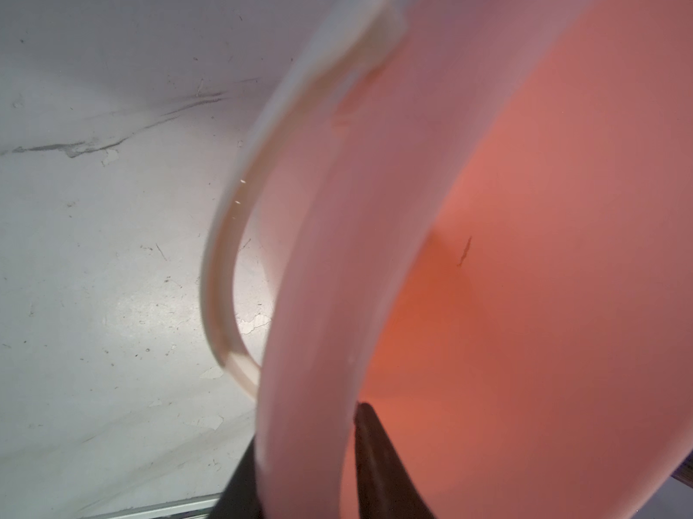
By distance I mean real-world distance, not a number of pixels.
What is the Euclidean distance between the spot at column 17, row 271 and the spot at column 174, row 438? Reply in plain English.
In the real scene, the spot at column 17, row 271 and the spot at column 174, row 438 are separated by 16.3 centimetres, point to point.
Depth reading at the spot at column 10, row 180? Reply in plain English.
The depth of the spot at column 10, row 180 is 14.9 centimetres.
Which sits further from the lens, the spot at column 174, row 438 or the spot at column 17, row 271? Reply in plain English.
In terms of distance to the camera, between the spot at column 17, row 271 and the spot at column 174, row 438 the larger belongs to the spot at column 174, row 438.
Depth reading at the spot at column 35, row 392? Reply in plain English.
The picture puts the spot at column 35, row 392 at a depth of 18.3 centimetres.
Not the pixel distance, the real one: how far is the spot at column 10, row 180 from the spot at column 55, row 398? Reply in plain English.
Between the spot at column 10, row 180 and the spot at column 55, row 398, the distance is 14.0 centimetres.
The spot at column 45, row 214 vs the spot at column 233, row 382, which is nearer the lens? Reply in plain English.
Looking at the spot at column 45, row 214 and the spot at column 233, row 382, what sits nearer the lens is the spot at column 45, row 214.
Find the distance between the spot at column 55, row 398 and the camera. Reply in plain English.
The estimated depth of the spot at column 55, row 398 from the camera is 18.9 centimetres.
